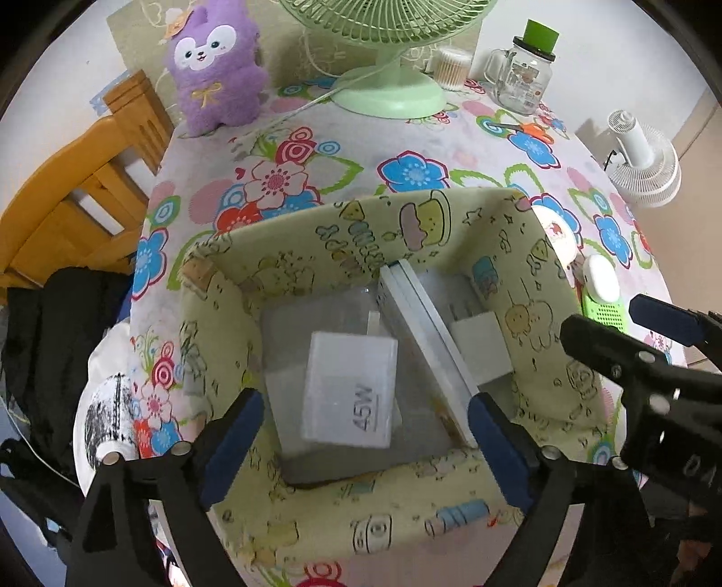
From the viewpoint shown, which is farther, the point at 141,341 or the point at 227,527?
the point at 141,341

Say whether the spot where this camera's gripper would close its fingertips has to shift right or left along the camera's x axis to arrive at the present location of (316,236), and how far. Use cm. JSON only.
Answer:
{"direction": "left", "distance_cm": 2.4}

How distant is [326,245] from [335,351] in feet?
0.184

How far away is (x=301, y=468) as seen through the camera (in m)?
0.171

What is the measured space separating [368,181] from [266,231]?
168mm

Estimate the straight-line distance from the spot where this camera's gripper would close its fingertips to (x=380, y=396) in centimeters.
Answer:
1.0

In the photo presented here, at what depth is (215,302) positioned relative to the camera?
134 millimetres

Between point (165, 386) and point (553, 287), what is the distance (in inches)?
11.61

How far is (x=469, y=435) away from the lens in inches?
5.37

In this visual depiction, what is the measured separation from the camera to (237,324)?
15.5 centimetres

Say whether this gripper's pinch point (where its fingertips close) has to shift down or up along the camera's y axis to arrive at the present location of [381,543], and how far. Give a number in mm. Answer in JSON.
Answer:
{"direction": "down", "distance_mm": 55}

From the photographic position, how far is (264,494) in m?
0.120

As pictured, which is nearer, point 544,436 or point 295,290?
point 544,436

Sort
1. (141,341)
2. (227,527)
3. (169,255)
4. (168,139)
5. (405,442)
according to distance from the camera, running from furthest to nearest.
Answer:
(168,139) → (169,255) → (141,341) → (405,442) → (227,527)

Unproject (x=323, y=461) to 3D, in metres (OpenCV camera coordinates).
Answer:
(-0.028, 0.102, 0.173)

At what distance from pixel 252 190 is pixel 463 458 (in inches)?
11.78

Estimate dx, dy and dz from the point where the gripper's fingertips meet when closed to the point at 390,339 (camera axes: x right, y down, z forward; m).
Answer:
(0.014, -0.022, 0.012)

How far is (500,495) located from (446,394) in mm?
65

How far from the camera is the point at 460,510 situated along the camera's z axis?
0.087m

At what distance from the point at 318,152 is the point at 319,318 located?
0.655 ft

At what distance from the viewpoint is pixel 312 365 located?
0.136m

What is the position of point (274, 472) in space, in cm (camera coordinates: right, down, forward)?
(-5.5, 9.6, 14.4)

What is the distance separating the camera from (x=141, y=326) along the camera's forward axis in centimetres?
20.8

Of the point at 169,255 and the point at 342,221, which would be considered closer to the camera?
the point at 342,221

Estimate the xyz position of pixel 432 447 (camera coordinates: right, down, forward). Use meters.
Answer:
(0.049, 0.093, 0.177)

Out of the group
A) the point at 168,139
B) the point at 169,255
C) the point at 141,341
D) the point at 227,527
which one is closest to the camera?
the point at 227,527

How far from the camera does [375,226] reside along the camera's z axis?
0.467ft
